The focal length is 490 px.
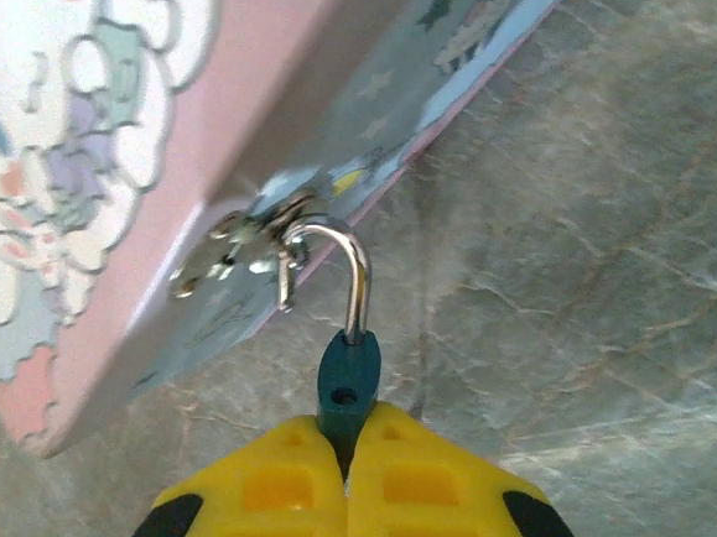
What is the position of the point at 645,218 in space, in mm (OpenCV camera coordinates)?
(61, -11, 103)

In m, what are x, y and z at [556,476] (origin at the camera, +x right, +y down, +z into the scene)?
(0.052, 0.055, 0.129)

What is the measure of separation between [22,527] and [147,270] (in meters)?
0.43

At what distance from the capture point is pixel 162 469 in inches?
9.35

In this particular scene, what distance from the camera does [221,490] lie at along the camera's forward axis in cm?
6.5

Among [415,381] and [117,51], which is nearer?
[117,51]

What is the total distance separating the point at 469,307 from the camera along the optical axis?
129mm

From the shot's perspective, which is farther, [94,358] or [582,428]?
[582,428]

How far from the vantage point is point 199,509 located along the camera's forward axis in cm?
6.1

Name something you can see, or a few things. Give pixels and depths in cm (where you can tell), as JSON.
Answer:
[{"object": "padlock", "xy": [347, 378], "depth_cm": 9.0}, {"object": "tin", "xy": [84, 149], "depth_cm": 7.5}, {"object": "clasp", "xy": [238, 253]}]

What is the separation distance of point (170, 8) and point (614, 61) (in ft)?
0.28

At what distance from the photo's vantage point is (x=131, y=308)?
80 millimetres

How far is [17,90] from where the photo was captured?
0.08 meters

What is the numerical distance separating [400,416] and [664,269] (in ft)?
0.21

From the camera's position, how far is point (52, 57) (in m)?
0.07

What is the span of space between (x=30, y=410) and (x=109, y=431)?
0.17 m

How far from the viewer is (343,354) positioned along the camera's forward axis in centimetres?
9.3

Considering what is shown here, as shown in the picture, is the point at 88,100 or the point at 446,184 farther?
the point at 446,184
